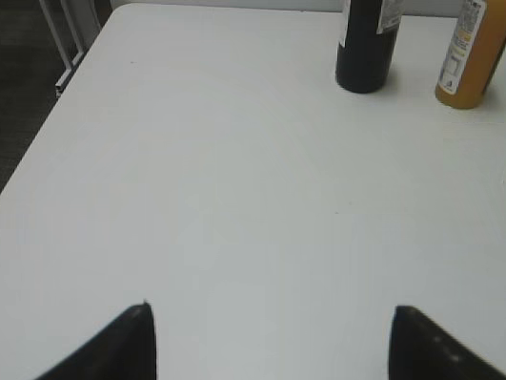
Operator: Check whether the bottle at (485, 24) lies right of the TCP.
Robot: Yes.
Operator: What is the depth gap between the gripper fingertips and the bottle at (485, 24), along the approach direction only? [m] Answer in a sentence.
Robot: Moving straight along its axis, the tool tip reaches the level of the bottle at (485, 24) after 0.377 m.
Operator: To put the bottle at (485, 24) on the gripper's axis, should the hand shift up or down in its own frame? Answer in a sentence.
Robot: To aim directly at the bottle at (485, 24), the end effector must shift, in its own frame, up.
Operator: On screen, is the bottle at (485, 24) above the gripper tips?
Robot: Yes.
